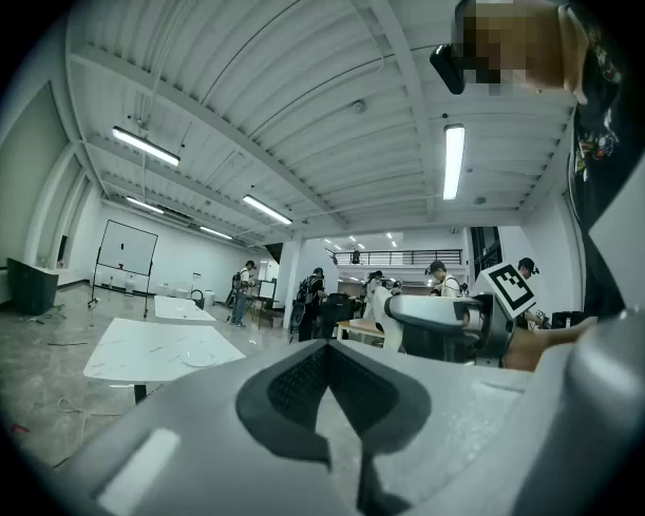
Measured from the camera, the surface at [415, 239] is 6.2 m away.
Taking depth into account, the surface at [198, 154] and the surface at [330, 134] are 2.2 m apart.
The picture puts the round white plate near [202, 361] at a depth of 0.6 m.
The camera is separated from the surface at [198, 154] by 2.0 m.
